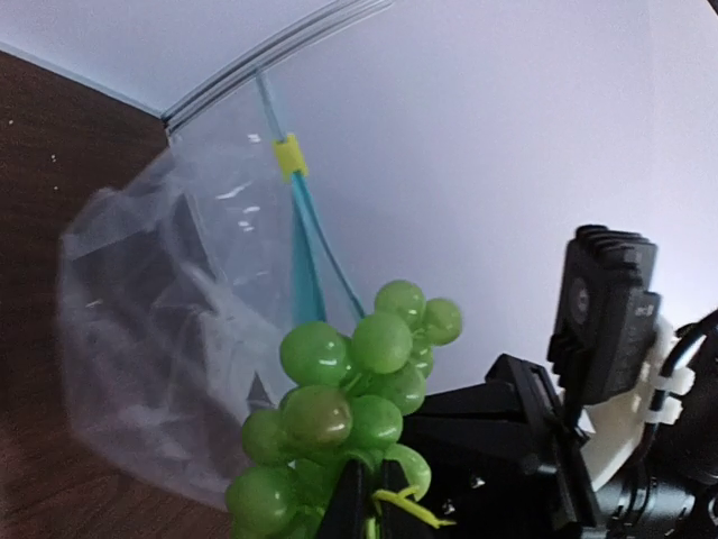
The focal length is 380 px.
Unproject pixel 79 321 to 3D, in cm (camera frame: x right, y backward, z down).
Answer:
(-23.4, -24.2, 3.3)

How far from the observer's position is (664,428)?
131 mm

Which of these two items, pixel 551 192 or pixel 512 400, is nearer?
pixel 512 400

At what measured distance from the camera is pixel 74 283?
251mm

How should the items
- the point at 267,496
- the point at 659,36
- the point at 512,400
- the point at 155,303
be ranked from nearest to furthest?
the point at 267,496 < the point at 512,400 < the point at 155,303 < the point at 659,36

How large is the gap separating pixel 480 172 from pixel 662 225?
287mm

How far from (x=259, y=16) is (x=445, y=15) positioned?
0.28 metres

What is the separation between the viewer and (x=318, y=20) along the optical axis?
481 millimetres

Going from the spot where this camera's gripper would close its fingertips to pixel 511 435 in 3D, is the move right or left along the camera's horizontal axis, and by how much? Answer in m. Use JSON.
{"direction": "right", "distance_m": 0.050}

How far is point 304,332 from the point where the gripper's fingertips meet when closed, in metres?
0.04

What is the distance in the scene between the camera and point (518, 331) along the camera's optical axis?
47.6 centimetres

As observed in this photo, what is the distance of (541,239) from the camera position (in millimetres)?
465

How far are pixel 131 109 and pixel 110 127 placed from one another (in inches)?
2.88

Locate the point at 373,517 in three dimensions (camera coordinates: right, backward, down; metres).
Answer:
(0.001, -0.071, 0.051)

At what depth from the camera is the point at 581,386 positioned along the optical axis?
10.0 centimetres

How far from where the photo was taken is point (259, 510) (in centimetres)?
8.3

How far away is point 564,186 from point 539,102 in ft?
0.41

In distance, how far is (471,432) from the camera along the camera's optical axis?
0.405 feet

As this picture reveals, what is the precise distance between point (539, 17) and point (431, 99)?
23.8cm

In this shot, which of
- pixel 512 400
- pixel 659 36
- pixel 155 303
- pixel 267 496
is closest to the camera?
pixel 267 496

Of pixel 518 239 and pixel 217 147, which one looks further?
pixel 217 147

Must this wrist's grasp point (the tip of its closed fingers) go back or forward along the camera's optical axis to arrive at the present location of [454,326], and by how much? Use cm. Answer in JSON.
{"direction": "forward", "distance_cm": 4.3}

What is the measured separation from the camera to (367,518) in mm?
71

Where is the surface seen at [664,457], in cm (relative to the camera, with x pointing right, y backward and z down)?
(14.2, -12.8, 8.4)

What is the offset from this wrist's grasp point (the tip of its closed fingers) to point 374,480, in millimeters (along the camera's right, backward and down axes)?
(0, 10, -5)

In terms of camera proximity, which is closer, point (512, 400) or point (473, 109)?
point (512, 400)

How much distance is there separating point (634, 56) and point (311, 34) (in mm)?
511
